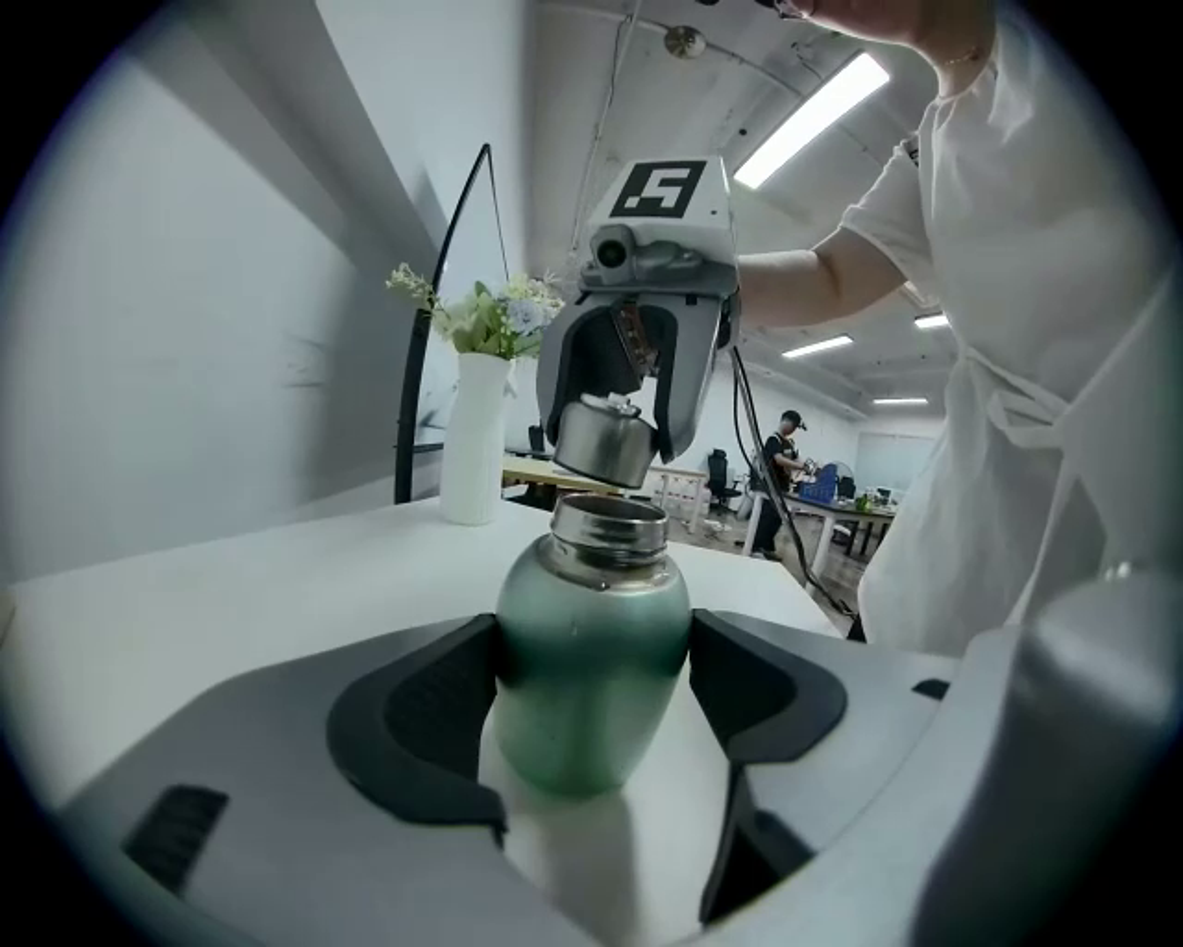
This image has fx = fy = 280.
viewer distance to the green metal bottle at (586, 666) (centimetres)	8.1
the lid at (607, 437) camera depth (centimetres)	12.0
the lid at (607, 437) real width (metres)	0.044
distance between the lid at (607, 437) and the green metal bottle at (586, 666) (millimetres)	89
